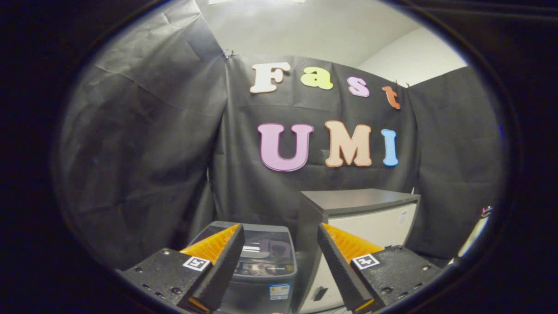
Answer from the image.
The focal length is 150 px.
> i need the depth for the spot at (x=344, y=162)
0.805 m
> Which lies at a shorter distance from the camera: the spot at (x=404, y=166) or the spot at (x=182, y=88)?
The spot at (x=182, y=88)
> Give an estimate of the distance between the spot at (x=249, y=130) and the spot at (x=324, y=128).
0.426 m
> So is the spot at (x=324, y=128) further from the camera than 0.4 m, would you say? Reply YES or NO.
YES
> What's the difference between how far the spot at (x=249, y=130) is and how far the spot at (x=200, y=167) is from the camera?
0.191 m
